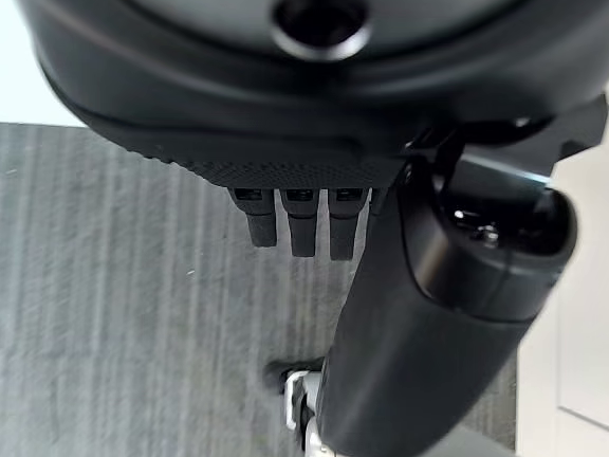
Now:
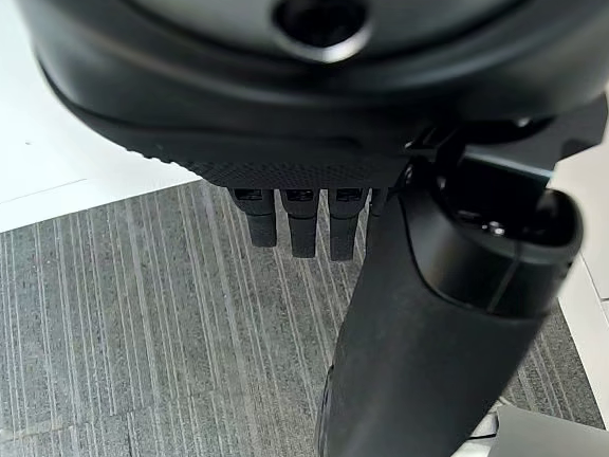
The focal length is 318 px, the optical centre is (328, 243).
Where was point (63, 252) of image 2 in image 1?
[30, 166]
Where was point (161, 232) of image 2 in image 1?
[143, 180]
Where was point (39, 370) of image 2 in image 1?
out of view
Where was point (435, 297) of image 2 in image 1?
on the gripper
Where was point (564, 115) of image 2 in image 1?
on the gripper
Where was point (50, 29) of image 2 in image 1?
on the gripper
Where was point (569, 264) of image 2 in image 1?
on the gripper
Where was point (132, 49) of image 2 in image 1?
on the gripper
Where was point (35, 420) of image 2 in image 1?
out of view
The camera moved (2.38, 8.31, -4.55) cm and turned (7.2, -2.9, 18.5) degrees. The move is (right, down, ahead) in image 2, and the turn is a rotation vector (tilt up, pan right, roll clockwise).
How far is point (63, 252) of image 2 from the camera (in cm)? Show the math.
Same point in image 1: (30, 166)
Lens distortion: small
Corrected for the turn = (30, 166) rotated by (-7.2, 2.9, -18.5) degrees = (57, 300)
Disparity in y = 300 - 252 = 48 px
Pixels from centre = 300 - 243 = 57 px
Depth = (focal length * move down - pixels from centre * move ahead) / disparity = (318 * 8.31 - 57 * (-4.55)) / 48 = (2642.58 - (-259.35)) / 48 = 2901.93 / 48 = 60.5 cm
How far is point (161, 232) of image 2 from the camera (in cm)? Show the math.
Same point in image 1: (143, 180)
Lens distortion: small
Corrected for the turn = (143, 180) rotated by (-7.2, 2.9, -18.5) degrees = (161, 278)
Disparity in y = 278 - 232 = 46 px
Pixels from centre = 278 - 243 = 35 px
Depth = (focal length * move down - pixels from centre * move ahead) / disparity = (318 * 8.31 - 35 * (-4.55)) / 46 = (2642.58 - (-159.25)) / 46 = 2801.83 / 46 = 60.9 cm
